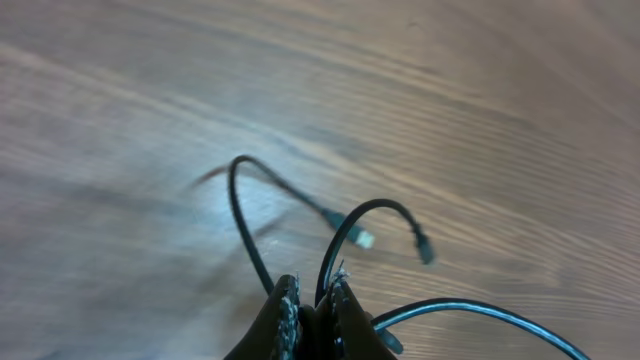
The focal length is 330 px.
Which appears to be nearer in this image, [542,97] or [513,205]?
[513,205]

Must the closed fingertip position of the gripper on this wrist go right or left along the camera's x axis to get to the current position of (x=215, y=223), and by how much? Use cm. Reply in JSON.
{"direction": "left", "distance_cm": 7.2}

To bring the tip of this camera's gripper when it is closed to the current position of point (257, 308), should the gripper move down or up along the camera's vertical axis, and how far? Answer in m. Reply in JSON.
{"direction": "down", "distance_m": 0.057}

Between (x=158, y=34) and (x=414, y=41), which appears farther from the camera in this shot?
(x=414, y=41)

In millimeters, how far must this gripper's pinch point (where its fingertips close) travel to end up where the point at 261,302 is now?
152

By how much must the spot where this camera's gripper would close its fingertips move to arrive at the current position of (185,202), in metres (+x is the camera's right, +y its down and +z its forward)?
(-0.090, -0.019, 0.122)

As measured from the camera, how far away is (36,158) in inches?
7.29

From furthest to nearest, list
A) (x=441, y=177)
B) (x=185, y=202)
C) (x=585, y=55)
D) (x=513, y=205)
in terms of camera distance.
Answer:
1. (x=585, y=55)
2. (x=513, y=205)
3. (x=441, y=177)
4. (x=185, y=202)

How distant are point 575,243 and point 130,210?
0.50 meters

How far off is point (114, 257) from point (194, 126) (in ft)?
0.32

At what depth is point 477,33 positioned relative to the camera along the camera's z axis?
0.38 metres

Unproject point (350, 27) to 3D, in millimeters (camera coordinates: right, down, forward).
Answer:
(27, -141, 298)

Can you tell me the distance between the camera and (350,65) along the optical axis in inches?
11.52

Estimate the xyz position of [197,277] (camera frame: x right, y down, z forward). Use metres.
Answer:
(-0.082, 0.064, 0.215)

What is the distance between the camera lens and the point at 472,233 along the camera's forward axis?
0.33 meters

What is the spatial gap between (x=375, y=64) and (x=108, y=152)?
23.1 cm

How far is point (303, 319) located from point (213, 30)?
0.753ft

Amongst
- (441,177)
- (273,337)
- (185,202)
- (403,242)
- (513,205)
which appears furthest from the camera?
(513,205)

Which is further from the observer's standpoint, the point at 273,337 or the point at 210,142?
the point at 210,142

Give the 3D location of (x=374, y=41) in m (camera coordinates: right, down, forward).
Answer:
(0.051, -0.133, 0.309)

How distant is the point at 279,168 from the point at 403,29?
200mm

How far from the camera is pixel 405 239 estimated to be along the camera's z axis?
295mm

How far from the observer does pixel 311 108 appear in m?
0.27

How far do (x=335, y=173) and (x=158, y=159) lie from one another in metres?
0.13

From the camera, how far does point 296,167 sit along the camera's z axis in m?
0.26

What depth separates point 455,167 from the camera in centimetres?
33.5

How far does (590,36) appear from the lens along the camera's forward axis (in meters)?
0.51
